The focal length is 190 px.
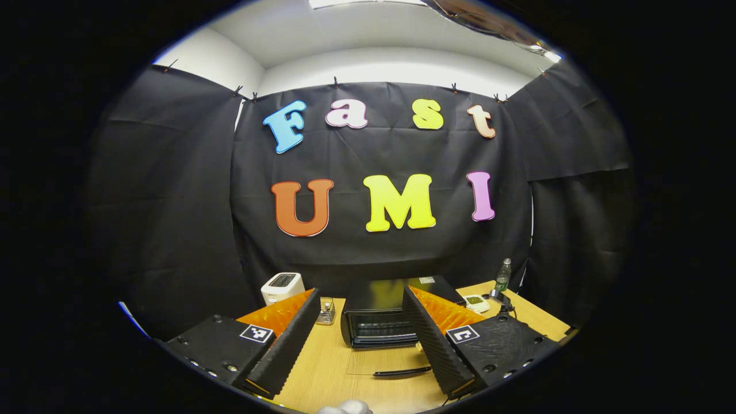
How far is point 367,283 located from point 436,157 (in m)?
0.720

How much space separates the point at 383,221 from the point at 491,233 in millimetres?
598

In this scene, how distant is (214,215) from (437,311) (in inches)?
34.81

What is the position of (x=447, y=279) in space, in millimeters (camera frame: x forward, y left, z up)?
(801, -414, -396)

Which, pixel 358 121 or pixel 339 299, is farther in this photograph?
pixel 358 121

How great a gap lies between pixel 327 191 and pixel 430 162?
20.48 inches

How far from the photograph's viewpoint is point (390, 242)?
801 millimetres

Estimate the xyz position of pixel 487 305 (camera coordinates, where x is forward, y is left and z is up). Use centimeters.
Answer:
(48.9, -46.4, -40.9)

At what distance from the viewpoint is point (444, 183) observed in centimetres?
83.0

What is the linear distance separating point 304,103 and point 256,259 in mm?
985

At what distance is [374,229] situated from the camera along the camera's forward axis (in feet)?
2.641

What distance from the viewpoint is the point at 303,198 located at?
0.804 meters

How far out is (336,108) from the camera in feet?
2.716

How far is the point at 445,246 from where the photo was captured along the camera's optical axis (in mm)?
802

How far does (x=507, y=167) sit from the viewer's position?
79.3 cm

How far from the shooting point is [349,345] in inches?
14.95

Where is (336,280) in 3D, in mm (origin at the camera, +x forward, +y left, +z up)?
(782, 134, -364)

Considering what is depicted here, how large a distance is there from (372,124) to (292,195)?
1.833 feet

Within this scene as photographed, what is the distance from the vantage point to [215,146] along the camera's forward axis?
602 millimetres
